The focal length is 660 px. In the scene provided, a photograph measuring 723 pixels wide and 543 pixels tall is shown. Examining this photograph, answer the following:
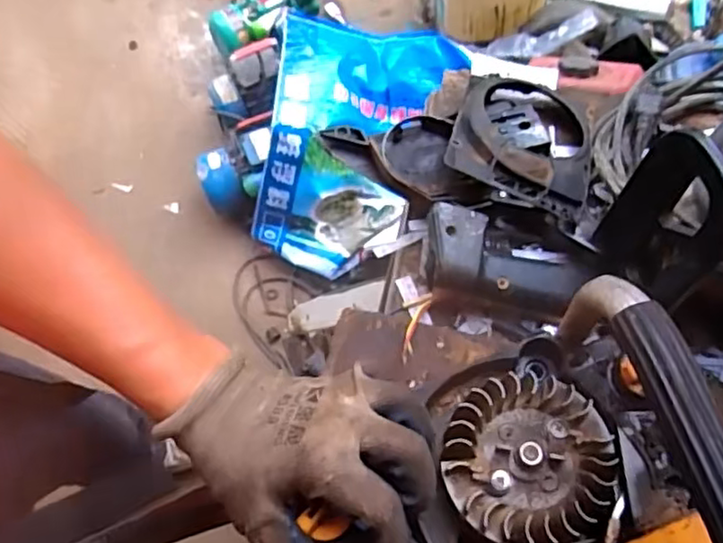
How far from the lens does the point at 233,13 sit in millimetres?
1527

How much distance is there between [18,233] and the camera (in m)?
0.33

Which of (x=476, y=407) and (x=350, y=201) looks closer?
(x=476, y=407)

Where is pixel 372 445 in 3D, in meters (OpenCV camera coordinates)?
(0.006, 0.088, 0.335)

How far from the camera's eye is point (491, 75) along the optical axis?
59.7cm

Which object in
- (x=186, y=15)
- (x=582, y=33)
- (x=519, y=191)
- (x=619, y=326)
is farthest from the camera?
(x=186, y=15)

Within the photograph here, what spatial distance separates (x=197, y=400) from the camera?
352mm

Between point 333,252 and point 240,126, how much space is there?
33.0 centimetres

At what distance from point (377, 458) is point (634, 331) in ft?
0.46

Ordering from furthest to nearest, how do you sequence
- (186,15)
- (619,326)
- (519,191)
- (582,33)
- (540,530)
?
(186,15) → (582,33) → (519,191) → (540,530) → (619,326)

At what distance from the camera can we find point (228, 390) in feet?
1.17

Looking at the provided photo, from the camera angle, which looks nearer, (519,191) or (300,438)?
(300,438)

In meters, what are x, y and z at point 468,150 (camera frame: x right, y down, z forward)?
(0.087, -0.098, 0.533)

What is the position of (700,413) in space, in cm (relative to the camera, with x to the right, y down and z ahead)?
(14.6, 6.1, 27.7)

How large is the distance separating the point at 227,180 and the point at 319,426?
3.609ft

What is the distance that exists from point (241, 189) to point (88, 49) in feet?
2.27

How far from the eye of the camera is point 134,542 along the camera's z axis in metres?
0.41

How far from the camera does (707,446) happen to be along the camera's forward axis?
0.893 feet

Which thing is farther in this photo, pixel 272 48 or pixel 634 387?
pixel 272 48

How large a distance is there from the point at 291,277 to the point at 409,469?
110.6cm

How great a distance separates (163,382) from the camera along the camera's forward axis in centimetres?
35.2

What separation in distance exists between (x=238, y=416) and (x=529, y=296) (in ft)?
0.90

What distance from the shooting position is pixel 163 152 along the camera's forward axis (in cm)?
152.6
